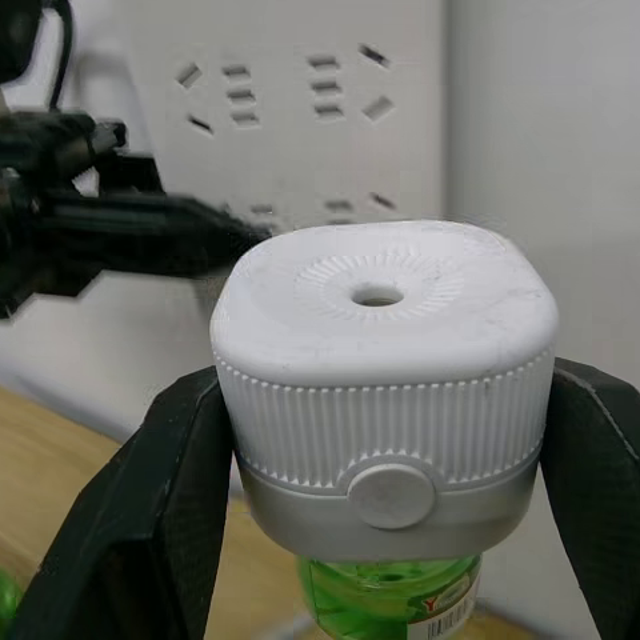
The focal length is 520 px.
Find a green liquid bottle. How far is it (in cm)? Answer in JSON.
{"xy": [392, 590], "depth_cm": 9.4}
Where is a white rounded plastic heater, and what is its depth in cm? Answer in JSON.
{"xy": [382, 367], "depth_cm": 7.0}
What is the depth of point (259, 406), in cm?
7.6
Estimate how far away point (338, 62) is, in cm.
15.8
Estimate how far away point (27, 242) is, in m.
0.165
